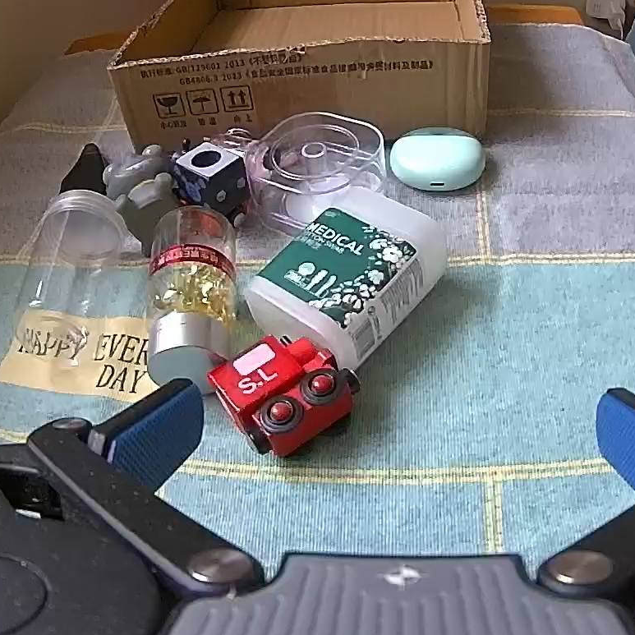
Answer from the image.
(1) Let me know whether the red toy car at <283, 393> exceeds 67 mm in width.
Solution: no
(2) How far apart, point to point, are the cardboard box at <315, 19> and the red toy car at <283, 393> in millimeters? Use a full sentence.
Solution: The segment joining the cardboard box at <315, 19> and the red toy car at <283, 393> has a length of 413 mm.
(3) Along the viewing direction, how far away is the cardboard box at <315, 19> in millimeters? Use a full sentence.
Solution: The cardboard box at <315, 19> sits 555 mm from the camera.
